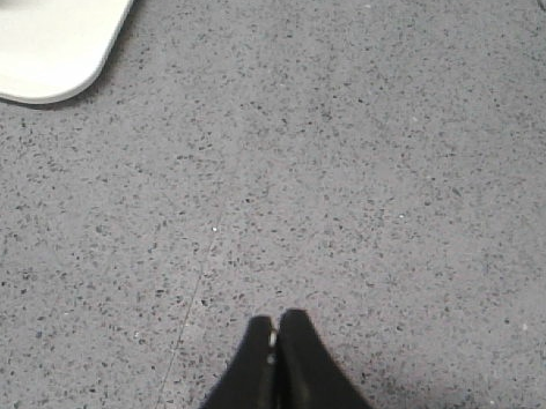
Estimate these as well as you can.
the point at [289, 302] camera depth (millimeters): 277
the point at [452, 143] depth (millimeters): 329
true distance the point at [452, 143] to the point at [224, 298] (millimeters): 160
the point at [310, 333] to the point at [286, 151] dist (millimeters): 222
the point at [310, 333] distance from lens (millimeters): 103
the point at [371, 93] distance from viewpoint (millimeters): 342
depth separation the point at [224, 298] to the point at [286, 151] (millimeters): 43
